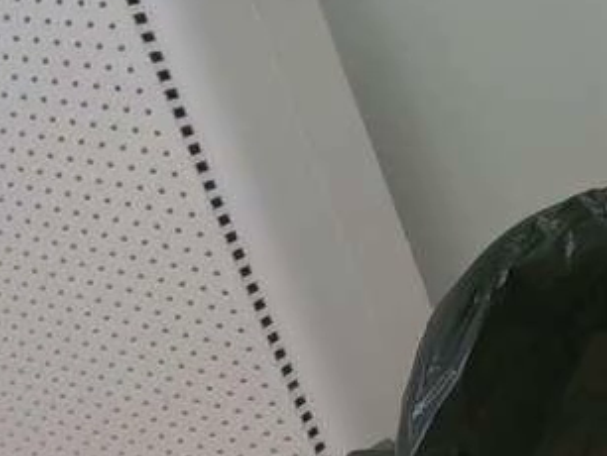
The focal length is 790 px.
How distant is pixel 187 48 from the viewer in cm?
57.4

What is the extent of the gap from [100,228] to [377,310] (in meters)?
0.25

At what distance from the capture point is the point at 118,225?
2.034ft

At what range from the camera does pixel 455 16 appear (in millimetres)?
987

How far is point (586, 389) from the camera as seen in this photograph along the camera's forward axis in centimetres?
25.6

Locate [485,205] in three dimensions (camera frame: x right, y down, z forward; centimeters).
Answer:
(24.3, -3.0, 103.7)

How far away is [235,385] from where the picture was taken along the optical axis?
2.025 feet

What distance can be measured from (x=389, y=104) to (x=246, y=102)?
0.48 m

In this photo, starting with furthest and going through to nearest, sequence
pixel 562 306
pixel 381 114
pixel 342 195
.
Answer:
1. pixel 381 114
2. pixel 342 195
3. pixel 562 306

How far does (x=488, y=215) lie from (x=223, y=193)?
1.801ft

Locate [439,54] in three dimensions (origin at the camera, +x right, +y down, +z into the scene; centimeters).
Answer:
(17.5, -22.2, 100.9)

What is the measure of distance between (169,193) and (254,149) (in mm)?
71

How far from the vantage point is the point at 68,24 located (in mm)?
590

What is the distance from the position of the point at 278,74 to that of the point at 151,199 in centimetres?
15.9

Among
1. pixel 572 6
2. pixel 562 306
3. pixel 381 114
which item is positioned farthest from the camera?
pixel 381 114

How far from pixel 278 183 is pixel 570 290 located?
40.7 cm

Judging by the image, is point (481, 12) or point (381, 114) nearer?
point (481, 12)

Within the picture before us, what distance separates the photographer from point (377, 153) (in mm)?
1078

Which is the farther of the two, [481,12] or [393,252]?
[481,12]

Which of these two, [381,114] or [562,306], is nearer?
[562,306]

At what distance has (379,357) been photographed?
2.241ft

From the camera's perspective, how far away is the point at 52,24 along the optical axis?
59.5cm

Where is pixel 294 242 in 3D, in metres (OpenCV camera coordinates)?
(-0.007, 0.012, 0.610)
